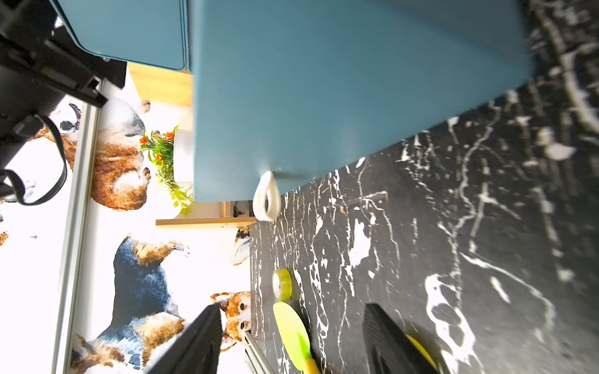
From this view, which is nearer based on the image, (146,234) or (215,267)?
(146,234)

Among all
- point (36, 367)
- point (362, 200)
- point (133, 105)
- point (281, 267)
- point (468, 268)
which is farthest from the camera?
point (133, 105)

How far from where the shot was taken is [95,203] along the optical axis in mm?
542

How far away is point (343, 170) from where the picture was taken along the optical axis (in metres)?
0.234

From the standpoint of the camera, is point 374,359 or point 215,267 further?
point 215,267

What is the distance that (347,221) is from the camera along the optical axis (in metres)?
0.227

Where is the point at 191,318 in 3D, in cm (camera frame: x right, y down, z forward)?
(-29.2, 33.3, 58.4)

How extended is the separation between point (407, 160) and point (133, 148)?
2.304ft

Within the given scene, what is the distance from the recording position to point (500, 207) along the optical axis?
0.115m

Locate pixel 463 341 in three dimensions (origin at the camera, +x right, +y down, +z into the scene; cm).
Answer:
(9.3, 8.2, 12.7)

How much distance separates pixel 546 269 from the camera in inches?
3.93

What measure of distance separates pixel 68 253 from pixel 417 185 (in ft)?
2.336

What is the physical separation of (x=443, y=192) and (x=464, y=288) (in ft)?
0.173

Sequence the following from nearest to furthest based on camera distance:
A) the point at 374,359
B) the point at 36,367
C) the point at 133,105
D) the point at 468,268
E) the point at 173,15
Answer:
the point at 374,359, the point at 468,268, the point at 173,15, the point at 36,367, the point at 133,105

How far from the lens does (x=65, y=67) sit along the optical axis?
18.5 cm

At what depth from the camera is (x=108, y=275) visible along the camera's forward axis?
524 millimetres

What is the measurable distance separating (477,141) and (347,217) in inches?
4.92

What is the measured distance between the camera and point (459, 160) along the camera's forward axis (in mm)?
133

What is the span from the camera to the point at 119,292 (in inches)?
20.74

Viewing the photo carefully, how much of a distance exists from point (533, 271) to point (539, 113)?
0.221ft

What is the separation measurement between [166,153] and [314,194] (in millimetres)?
452

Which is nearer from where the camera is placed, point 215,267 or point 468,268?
point 468,268

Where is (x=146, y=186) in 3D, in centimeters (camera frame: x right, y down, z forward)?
(-42.5, -0.1, 59.5)
